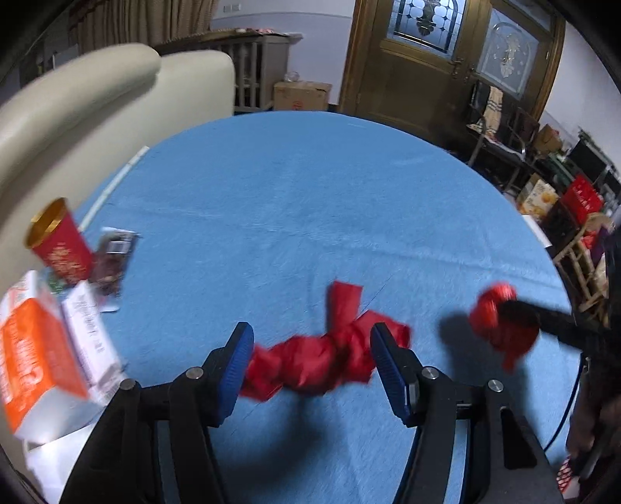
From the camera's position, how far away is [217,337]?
170mm

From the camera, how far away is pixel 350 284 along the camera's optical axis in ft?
0.64

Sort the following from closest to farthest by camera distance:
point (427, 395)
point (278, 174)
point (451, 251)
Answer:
point (427, 395)
point (451, 251)
point (278, 174)

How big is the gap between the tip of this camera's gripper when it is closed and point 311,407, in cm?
6.6

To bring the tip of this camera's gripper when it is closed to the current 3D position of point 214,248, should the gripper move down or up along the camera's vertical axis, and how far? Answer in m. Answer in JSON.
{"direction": "up", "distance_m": 0.053}

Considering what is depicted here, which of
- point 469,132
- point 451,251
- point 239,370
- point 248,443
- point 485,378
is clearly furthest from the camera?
point 469,132

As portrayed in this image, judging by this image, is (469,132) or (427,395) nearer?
(427,395)

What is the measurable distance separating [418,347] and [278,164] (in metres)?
0.29

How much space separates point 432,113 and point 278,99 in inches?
60.53

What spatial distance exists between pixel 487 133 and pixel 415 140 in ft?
6.54

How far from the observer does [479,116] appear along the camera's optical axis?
1439mm

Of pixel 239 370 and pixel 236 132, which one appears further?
pixel 236 132

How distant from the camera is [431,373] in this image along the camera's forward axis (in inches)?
2.89

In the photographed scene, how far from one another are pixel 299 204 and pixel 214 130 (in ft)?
0.94

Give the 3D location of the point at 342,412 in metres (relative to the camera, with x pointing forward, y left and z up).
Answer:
(0.147, -0.024, -0.104)

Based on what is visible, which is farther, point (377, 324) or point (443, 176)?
point (443, 176)

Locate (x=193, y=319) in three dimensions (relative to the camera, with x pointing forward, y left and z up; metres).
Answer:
(0.175, 0.095, -0.043)

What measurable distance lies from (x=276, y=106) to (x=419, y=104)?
4.661 ft

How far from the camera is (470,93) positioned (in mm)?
1478

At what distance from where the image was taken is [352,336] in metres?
0.14

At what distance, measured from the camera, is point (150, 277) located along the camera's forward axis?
191mm

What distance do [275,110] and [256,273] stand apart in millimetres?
2041

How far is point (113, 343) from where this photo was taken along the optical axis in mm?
146

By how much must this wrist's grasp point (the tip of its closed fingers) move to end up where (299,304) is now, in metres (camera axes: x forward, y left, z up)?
(0.064, 0.008, 0.003)

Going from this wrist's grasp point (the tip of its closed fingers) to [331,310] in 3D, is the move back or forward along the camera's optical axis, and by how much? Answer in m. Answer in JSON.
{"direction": "forward", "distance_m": 0.064}

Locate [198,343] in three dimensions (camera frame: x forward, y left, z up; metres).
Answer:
(0.164, 0.086, -0.060)

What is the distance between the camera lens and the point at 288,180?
294 mm
